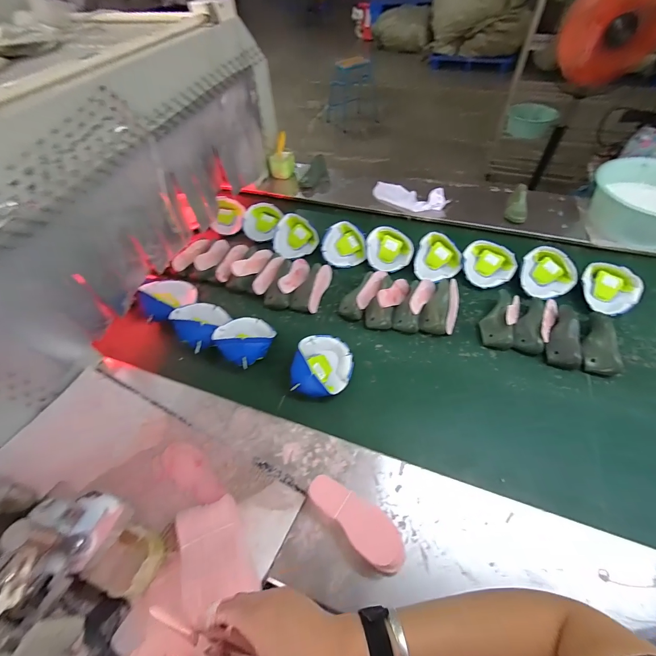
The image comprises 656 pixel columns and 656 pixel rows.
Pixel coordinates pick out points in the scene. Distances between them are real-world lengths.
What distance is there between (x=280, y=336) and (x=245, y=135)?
2.420 ft

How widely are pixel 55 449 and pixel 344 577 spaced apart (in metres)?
0.577

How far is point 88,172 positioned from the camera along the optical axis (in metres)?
0.644

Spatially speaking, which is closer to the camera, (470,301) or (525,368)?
(525,368)

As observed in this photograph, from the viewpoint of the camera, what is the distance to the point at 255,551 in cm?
50.9

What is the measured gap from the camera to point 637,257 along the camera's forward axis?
94.3cm

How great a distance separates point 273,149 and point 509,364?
1134 mm

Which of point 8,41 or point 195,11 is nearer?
point 8,41

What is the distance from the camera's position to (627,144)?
109.3 centimetres

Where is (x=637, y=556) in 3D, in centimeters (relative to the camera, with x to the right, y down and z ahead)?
(48.3, 35.6, 50.1)

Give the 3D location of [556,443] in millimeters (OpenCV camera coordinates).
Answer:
(454, 229, 639)

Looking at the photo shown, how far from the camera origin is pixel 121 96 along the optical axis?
2.161 ft

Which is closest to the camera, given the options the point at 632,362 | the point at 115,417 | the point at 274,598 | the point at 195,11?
the point at 274,598

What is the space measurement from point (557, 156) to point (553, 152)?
42 mm

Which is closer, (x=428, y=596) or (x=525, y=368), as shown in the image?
(x=428, y=596)

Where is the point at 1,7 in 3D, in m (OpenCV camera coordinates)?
(-1.020, -1.001, 1.004)

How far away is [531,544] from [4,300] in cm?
98.6

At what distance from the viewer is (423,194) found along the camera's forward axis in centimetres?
118.0

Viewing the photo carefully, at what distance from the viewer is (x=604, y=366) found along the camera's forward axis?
71.3 cm

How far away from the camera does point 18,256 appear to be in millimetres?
575

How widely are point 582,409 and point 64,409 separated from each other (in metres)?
1.072

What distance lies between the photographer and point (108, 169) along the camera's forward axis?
0.683 metres

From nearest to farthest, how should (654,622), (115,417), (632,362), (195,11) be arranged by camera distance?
1. (654,622)
2. (115,417)
3. (632,362)
4. (195,11)
